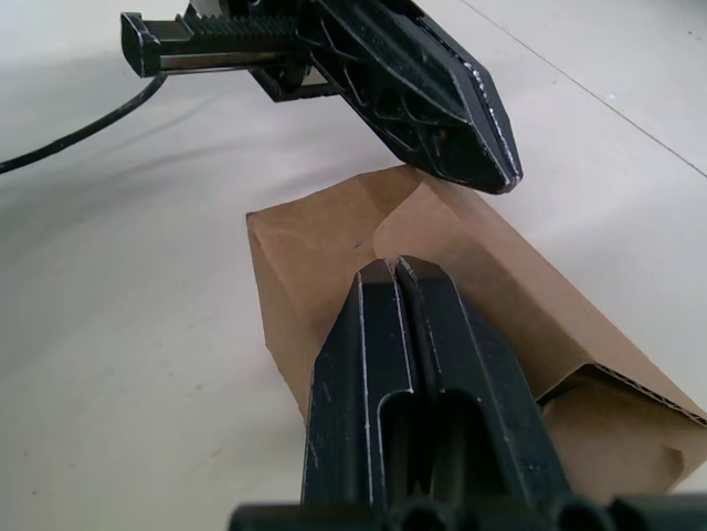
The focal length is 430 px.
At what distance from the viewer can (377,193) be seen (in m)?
0.125

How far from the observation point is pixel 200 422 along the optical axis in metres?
0.146

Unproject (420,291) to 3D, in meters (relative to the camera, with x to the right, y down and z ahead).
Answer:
(0.012, 0.005, 0.077)

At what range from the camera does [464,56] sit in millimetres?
106

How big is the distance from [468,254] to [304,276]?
1.58 inches

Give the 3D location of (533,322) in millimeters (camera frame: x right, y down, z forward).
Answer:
(35, 11, 83)

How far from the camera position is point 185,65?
11.1cm

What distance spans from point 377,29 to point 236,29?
0.126ft

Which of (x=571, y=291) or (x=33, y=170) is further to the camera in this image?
(x=33, y=170)

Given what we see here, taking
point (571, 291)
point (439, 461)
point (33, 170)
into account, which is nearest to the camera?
point (439, 461)

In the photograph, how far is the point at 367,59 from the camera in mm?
108

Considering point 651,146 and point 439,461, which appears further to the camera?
point 651,146

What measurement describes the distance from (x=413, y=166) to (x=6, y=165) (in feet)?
0.645

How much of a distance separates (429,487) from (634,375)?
0.045m

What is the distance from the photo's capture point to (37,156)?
204 millimetres

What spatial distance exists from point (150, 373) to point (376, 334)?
4.75 inches

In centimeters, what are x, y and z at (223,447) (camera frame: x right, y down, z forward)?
(-4.3, 6.0, 14.1)

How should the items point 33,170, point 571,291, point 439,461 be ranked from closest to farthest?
point 439,461
point 571,291
point 33,170

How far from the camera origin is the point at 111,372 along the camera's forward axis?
0.156 m

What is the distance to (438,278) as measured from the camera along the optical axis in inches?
3.33

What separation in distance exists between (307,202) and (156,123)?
15.4cm

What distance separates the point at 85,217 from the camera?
0.196 metres
